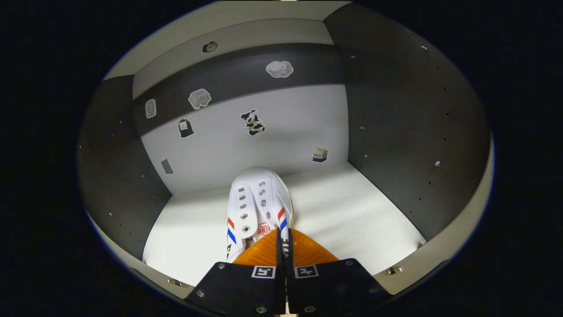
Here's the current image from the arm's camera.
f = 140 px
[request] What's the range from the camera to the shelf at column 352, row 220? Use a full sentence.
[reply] The shelf at column 352, row 220 is at a depth of 0.180 m.
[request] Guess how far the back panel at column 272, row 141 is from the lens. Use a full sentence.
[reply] The distance between the lens and the back panel at column 272, row 141 is 0.280 m.
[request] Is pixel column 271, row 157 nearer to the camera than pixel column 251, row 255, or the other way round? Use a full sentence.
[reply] When pixel column 251, row 255 and pixel column 271, row 157 are compared by distance to the camera, the closer is pixel column 251, row 255.
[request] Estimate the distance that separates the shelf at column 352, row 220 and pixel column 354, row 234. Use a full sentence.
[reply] The segment joining the shelf at column 352, row 220 and pixel column 354, row 234 has a length of 0.028 m.
